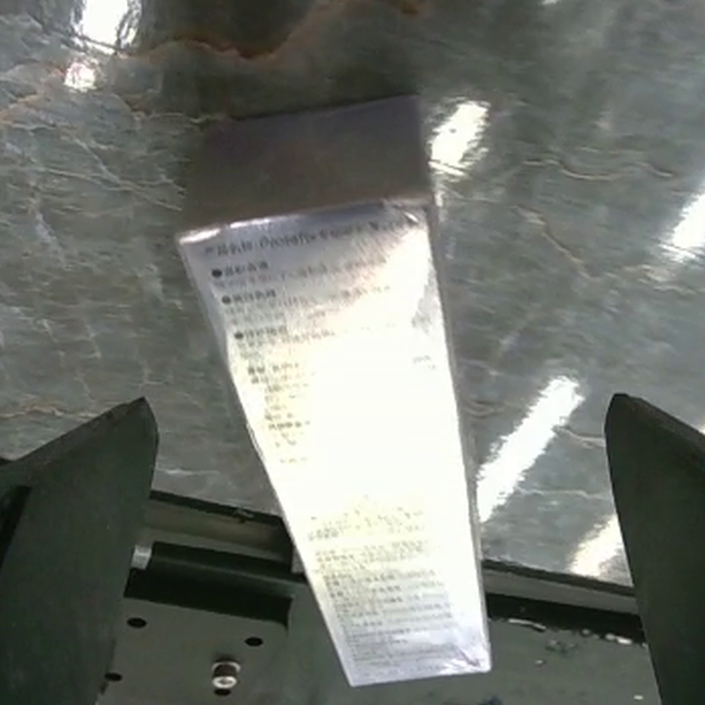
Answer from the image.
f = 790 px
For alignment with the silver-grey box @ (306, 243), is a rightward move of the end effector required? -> nope
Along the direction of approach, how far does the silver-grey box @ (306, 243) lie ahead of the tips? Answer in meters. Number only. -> 0.014
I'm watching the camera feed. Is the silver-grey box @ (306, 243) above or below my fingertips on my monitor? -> above
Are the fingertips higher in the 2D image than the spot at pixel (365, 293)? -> nope
